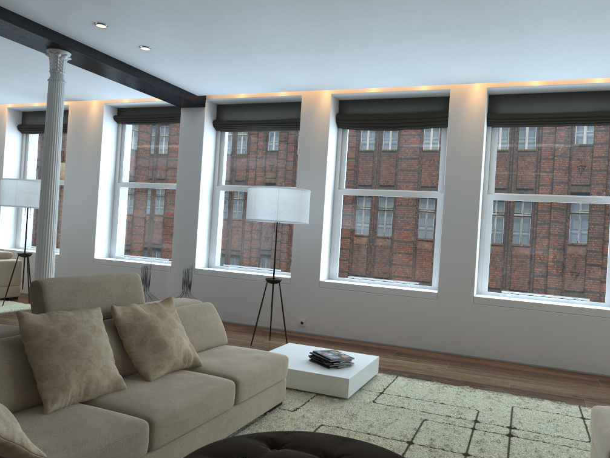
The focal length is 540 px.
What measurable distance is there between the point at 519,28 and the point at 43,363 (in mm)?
4080

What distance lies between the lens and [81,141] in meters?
8.23

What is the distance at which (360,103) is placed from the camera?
6852 millimetres

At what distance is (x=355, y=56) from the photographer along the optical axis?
5197 mm

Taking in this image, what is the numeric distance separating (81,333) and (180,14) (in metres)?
2.88

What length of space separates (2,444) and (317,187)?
17.1 ft

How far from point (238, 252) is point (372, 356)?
3.16 m

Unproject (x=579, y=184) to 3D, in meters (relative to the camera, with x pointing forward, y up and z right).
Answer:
(5.95, 0.49, 3.03)

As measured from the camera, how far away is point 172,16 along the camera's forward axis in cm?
448

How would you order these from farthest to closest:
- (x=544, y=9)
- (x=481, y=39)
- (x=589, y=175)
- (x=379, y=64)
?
(x=589, y=175) → (x=379, y=64) → (x=481, y=39) → (x=544, y=9)

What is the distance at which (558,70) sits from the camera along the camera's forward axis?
5.23 metres

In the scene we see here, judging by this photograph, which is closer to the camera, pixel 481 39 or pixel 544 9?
pixel 544 9

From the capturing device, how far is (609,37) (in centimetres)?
436

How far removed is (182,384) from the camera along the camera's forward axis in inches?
117

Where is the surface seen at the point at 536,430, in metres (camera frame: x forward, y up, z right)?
(3.69, -1.38, 1.59)

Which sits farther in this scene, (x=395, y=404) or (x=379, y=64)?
(x=379, y=64)

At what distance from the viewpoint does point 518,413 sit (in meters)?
4.02

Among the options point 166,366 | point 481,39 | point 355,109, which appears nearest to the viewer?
point 166,366

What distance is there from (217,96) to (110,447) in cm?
578

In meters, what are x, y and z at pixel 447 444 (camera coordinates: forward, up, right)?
(3.30, -1.32, 0.87)

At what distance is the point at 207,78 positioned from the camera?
6.33 m

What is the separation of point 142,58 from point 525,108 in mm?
4253

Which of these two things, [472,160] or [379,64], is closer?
[379,64]
